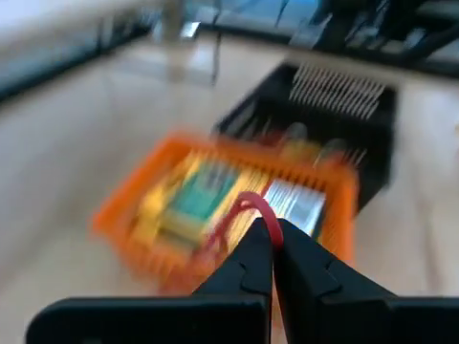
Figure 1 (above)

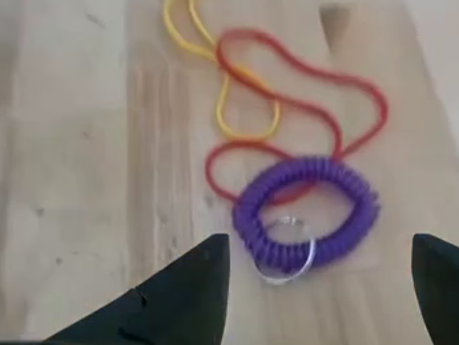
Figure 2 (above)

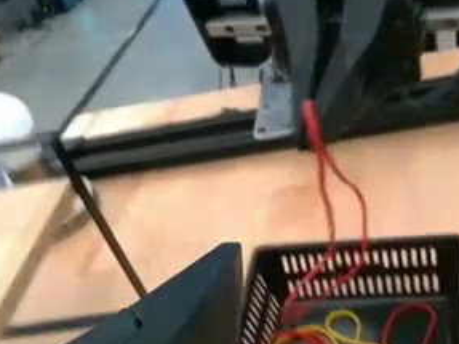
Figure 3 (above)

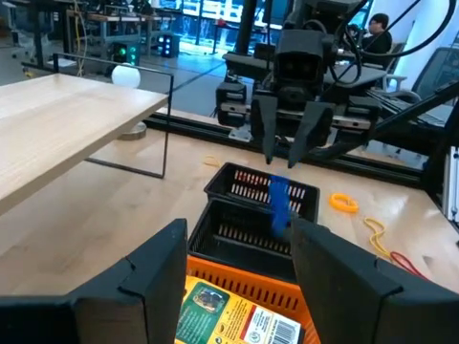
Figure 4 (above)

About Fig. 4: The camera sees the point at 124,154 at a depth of 0.603 m.
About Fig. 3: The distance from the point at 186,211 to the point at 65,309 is 0.147 m.
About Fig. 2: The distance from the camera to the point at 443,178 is 0.174 m.
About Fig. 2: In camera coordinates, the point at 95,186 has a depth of 0.176 m.
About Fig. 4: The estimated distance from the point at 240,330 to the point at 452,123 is 0.618 m.
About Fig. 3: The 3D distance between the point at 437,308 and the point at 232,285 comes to 0.319 m.
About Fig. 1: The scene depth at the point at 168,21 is 0.603 m.
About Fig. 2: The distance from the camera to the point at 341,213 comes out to 0.169 m.
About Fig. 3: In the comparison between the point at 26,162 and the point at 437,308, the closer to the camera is the point at 437,308.
